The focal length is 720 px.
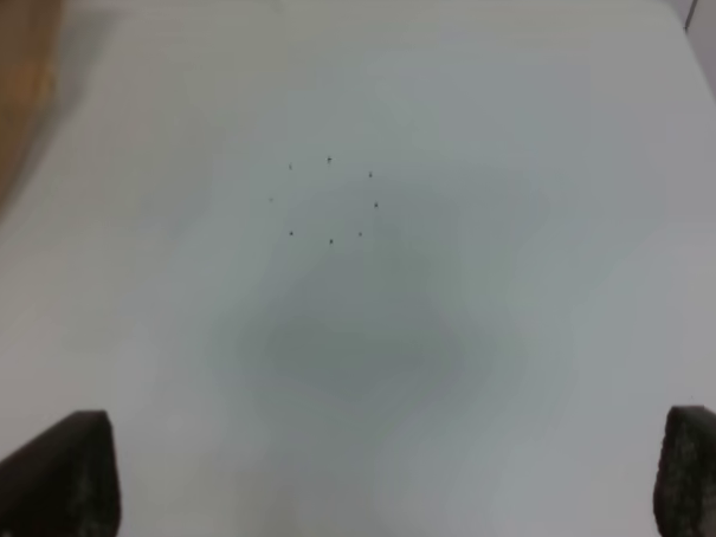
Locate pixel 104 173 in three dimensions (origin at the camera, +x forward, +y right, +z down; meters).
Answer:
(0.538, -0.186, -0.070)

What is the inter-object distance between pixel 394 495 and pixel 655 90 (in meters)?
0.421

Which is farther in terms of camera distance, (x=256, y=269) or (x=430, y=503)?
(x=256, y=269)

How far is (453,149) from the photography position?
0.559 meters

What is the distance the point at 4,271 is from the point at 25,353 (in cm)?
7.1

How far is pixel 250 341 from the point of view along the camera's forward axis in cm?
44.4

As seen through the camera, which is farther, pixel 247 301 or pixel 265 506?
pixel 247 301

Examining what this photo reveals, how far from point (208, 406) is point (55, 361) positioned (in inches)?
3.89

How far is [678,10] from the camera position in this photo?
0.701 meters

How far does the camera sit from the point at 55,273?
1.562ft

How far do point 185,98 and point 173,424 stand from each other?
296mm

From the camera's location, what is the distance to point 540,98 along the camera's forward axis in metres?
0.600

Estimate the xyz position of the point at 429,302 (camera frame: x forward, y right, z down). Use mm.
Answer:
(464, 46, 22)

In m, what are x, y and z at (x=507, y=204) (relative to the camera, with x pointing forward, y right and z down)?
(0.522, 0.108, -0.047)

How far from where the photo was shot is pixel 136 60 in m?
0.627

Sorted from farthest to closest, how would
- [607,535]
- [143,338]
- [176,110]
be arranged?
[176,110] → [143,338] → [607,535]

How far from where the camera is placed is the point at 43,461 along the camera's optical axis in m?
0.093

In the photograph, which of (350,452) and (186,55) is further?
(186,55)

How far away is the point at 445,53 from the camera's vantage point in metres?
0.641

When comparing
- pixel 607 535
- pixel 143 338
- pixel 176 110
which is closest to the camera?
pixel 607 535

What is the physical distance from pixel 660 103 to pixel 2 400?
20.87 inches

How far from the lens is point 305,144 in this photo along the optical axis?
1.842ft

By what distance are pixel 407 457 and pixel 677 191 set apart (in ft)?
0.969
